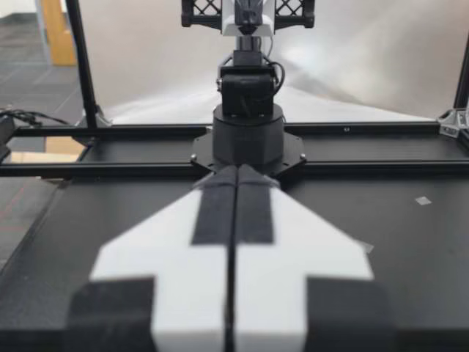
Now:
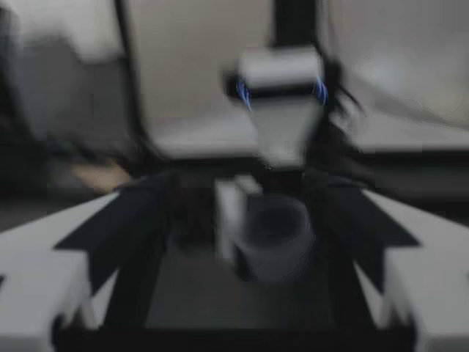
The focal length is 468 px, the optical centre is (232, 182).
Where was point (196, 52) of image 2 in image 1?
[142, 26]
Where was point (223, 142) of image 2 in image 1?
[166, 111]
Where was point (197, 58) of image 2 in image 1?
[143, 32]
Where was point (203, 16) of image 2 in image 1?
out of view
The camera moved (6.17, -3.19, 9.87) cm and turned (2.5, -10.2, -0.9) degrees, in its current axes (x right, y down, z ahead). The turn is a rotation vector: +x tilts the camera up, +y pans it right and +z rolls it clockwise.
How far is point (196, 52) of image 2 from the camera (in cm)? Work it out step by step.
In image 1: (142, 26)
Lens distortion: small
With the camera's turn undone = (142, 26) rotated by (-2.5, 10.2, 0.9) degrees = (229, 50)
Shift in x = 229 - 196 = 33 px
Pixels from centre = 229 - 232 = -3 px
Depth = (focal length * move right - pixels from centre * move ahead) / shift = (468 * 6.17 - (-3) * 9.87) / 33 = (2887.56 - (-29.61)) / 33 = 2917.17 / 33 = 88.4 cm
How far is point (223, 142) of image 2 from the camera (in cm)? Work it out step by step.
In image 1: (166, 111)
Lens distortion: small
With the camera's turn undone = (166, 111) rotated by (-2.5, 10.2, 0.9) degrees = (251, 132)
Shift in x = 251 - 223 = 28 px
Pixels from centre = 251 - 232 = 19 px
Depth = (focal length * move right - pixels from centre * move ahead) / shift = (468 * 6.17 - 19 * 9.87) / 28 = (2887.56 - 187.53) / 28 = 2700.03 / 28 = 96.4 cm
